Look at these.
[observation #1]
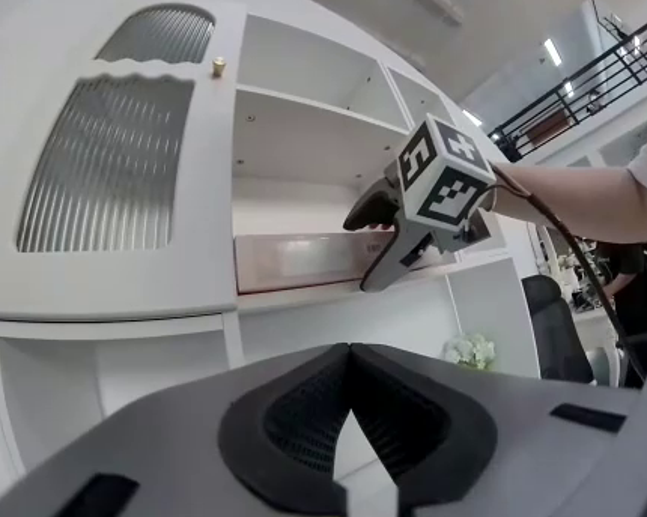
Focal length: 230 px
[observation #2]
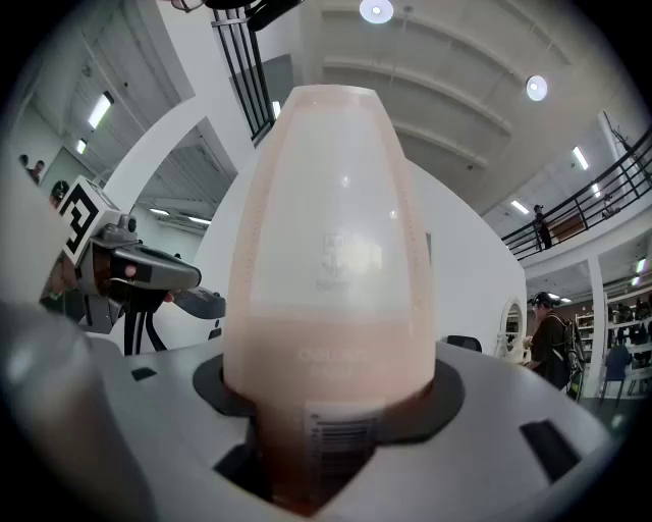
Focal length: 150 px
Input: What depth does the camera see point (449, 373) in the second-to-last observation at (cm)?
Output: About 7.3 centimeters.
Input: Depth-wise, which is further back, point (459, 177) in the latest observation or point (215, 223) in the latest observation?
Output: Point (459, 177) in the latest observation.
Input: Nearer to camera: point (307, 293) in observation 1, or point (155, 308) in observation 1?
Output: Point (155, 308) in observation 1.
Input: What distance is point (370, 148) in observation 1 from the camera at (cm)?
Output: About 46.2 centimeters.
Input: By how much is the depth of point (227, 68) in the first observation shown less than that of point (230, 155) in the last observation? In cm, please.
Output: 99.2 centimeters.
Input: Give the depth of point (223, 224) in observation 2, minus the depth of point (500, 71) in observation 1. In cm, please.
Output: -142.8 centimeters.
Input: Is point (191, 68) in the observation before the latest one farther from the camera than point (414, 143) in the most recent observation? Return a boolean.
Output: False
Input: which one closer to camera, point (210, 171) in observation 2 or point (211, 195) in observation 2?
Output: Point (210, 171) in observation 2.
